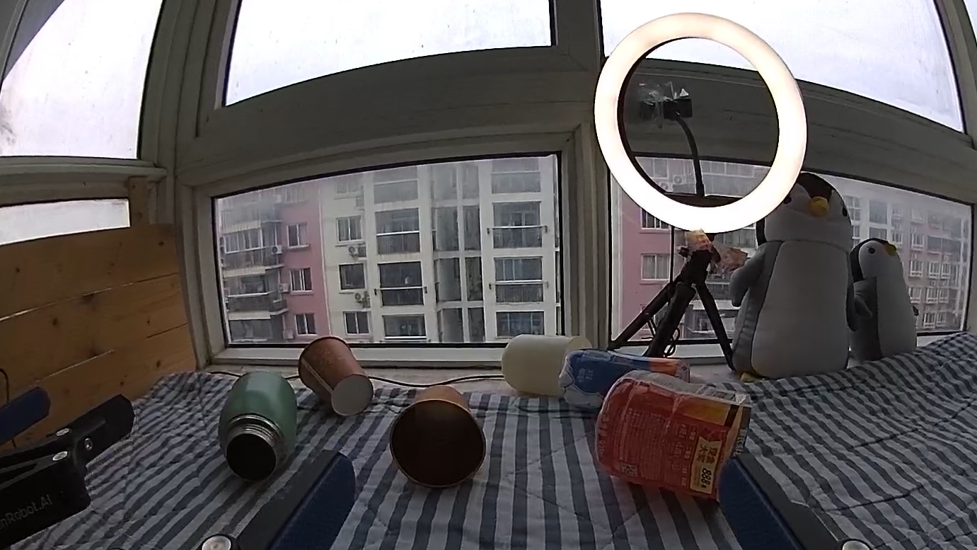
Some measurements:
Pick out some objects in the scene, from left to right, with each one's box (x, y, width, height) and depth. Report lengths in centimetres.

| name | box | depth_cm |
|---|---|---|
| green thermos bottle | [219, 372, 78, 109] | 29.7 |
| brown paper cup | [298, 336, 75, 80] | 44.5 |
| brown paper cup | [391, 386, 95, 102] | 34.4 |
| white cylindrical container | [502, 334, 89, 64] | 51.2 |
| blue plastic package | [560, 349, 129, 60] | 43.6 |
| ring light | [594, 13, 213, 220] | 37.6 |
| red plastic package | [595, 372, 156, 128] | 28.1 |
| black tripod | [608, 246, 125, 123] | 51.3 |
| penguin plush toy | [729, 172, 127, 208] | 50.7 |
| penguin plush toy | [850, 239, 67, 122] | 50.5 |

